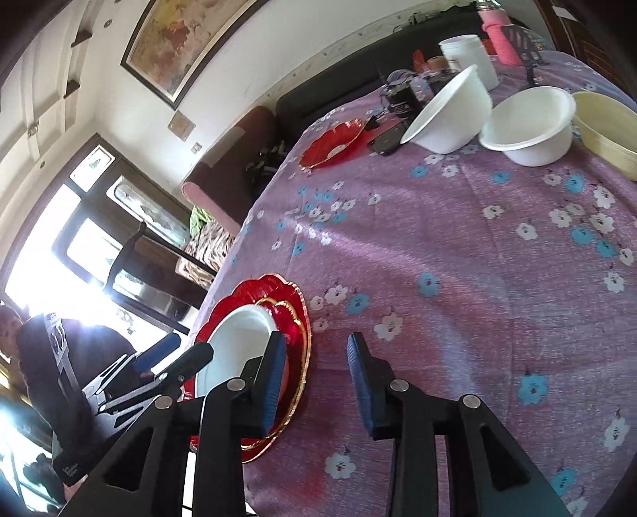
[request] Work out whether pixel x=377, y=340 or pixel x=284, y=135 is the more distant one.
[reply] Pixel x=284, y=135
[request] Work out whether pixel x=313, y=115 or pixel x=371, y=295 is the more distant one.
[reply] Pixel x=313, y=115
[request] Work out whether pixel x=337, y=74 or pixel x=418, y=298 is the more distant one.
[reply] Pixel x=337, y=74
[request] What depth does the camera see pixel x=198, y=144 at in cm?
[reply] 218.7 centimetres
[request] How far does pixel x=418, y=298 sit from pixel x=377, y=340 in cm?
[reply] 4.8 centimetres
